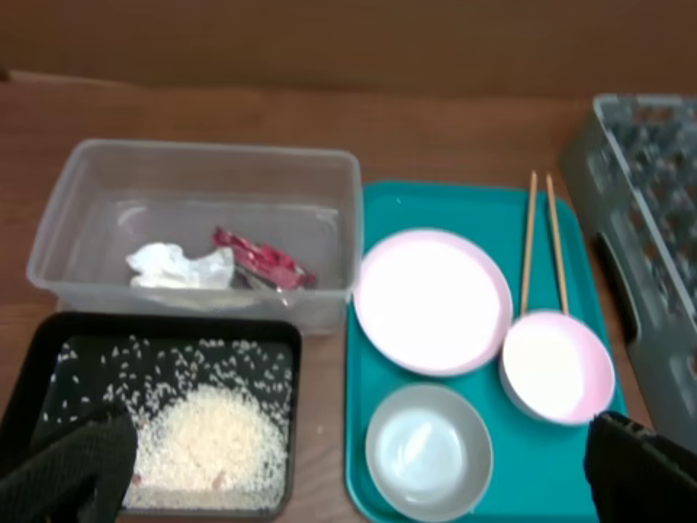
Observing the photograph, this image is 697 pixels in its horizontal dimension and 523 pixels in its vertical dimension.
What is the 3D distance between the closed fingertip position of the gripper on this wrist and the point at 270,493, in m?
0.40

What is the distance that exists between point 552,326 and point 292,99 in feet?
1.62

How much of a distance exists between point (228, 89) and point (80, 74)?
0.737 ft

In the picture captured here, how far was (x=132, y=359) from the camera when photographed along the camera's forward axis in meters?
0.51

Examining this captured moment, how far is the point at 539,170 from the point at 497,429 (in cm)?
38.9

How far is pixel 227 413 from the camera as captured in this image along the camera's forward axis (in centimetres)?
48.3

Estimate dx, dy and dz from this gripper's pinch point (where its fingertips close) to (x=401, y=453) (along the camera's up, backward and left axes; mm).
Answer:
(-158, -373, -51)

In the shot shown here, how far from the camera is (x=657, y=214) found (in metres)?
0.60

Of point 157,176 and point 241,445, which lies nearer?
point 241,445

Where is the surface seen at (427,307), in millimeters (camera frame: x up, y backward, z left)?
(-54, -558, -94)

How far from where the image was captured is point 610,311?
579 mm

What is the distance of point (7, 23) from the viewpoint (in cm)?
65.7

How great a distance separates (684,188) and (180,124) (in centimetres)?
72.0

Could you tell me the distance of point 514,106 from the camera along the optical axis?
2.480 ft

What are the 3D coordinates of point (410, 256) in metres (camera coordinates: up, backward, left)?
(0.006, -0.583, -0.077)

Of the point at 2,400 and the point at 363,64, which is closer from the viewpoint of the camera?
the point at 2,400

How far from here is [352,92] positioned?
2.446 feet

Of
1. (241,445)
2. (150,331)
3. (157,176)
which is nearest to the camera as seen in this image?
(241,445)

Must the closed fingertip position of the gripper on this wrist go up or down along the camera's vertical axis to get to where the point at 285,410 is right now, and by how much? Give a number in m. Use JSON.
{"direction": "down", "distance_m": 0.119}

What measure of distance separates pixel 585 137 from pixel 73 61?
74.6cm

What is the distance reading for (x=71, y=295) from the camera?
0.45 meters

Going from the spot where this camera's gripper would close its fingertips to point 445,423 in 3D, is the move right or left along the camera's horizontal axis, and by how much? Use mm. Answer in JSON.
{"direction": "right", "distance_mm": 97}

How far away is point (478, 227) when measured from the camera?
24.61 inches

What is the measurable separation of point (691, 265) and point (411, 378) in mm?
385

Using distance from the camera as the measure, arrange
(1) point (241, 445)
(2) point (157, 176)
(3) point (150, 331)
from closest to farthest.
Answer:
(1) point (241, 445) < (3) point (150, 331) < (2) point (157, 176)

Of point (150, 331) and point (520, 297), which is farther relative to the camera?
point (520, 297)

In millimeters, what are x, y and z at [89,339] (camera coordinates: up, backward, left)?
(-84, -513, 279)
